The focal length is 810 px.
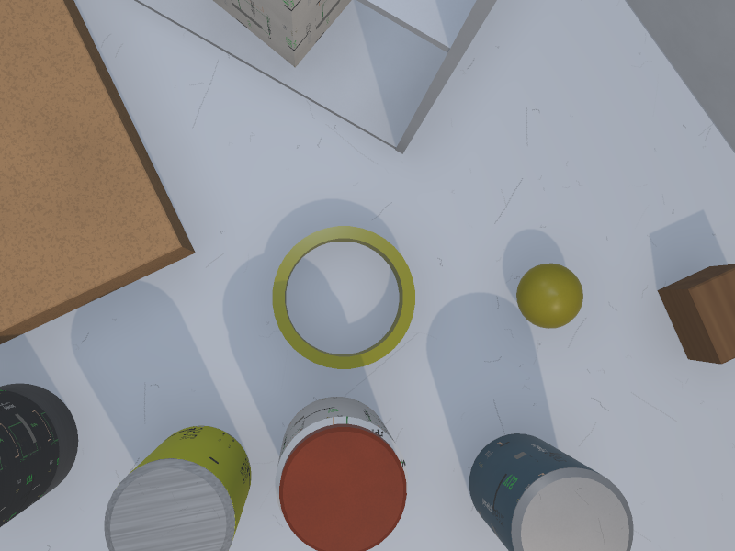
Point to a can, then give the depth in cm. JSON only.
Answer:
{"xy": [547, 499], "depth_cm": 42.2}

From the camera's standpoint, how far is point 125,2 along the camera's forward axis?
1.763 feet

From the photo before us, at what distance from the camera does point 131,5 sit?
21.16 inches

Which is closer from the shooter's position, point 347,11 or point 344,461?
point 344,461

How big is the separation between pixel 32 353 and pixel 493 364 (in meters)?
0.304

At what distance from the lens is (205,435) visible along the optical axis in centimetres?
49.1

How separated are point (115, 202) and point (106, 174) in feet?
0.056

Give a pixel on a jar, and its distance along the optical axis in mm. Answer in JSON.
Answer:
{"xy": [340, 477], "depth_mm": 415}

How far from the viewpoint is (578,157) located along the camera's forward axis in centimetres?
55.5

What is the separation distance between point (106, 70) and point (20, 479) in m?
0.263

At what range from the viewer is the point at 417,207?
0.546m

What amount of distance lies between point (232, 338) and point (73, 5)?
0.780 feet

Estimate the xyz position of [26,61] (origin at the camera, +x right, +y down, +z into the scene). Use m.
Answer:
(-0.201, -0.126, 0.474)

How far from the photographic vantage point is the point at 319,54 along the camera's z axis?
0.539m

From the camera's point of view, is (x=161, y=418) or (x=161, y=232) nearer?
(x=161, y=232)

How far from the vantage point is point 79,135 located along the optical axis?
475mm

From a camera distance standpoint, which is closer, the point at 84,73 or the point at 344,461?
the point at 344,461

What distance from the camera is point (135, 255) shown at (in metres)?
0.475

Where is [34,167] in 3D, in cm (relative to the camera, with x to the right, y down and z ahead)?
(-19.5, -6.3, 47.2)
